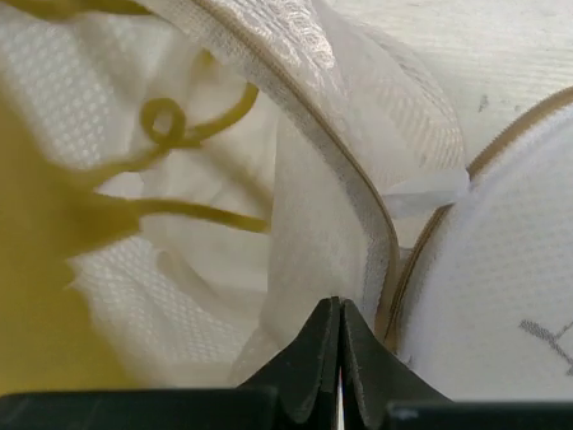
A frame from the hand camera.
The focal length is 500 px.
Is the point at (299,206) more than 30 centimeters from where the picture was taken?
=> no
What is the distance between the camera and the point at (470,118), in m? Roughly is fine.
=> 0.22
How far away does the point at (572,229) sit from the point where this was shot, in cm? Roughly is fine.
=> 17
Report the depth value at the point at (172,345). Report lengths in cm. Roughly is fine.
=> 23
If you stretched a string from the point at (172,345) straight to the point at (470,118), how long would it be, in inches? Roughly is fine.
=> 7
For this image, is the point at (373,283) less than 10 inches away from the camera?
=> yes
